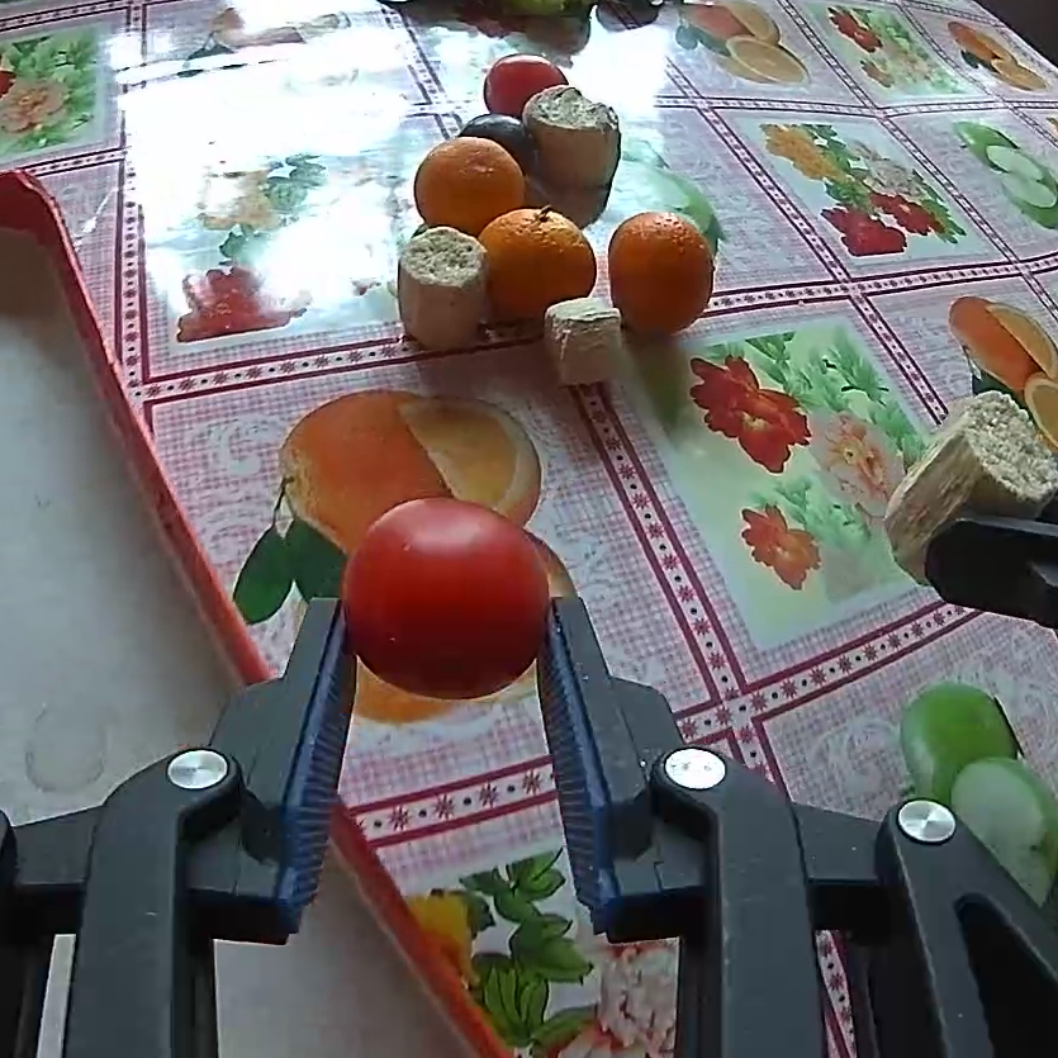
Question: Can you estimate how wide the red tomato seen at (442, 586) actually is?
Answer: 1.2 inches

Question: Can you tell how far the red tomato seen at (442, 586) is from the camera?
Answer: 4.2 inches

